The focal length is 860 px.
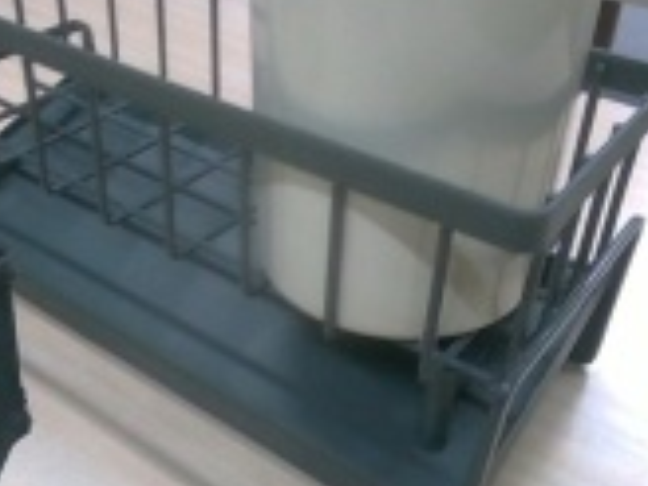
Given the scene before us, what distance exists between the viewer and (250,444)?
250 mm

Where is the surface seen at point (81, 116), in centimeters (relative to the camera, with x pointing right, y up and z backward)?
(-9.6, 5.0, -33.3)

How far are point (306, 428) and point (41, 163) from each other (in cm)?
14.7

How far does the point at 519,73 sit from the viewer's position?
180 millimetres

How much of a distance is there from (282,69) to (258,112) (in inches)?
0.78

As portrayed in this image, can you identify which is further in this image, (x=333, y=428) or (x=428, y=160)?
(x=333, y=428)

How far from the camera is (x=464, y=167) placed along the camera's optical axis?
0.621ft

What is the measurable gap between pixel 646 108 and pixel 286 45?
0.089m

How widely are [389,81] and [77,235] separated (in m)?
0.155

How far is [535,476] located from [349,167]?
11.8 centimetres

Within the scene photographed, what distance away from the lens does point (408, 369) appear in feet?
0.810

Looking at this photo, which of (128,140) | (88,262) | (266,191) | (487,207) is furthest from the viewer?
(128,140)

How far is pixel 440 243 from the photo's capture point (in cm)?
18.4

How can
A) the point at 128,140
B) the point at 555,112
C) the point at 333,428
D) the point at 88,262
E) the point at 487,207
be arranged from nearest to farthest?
the point at 487,207, the point at 555,112, the point at 333,428, the point at 88,262, the point at 128,140

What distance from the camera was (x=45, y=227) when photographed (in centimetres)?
29.8

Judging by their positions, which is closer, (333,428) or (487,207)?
(487,207)

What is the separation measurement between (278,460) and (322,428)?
0.060 ft

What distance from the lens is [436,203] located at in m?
0.175

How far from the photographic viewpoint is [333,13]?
0.573 ft

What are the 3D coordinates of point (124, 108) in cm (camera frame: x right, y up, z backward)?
(-7.8, 5.2, -32.8)

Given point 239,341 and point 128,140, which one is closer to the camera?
point 239,341

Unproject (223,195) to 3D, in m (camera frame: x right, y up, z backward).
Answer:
(-0.035, 0.017, -0.298)

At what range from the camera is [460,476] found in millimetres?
224
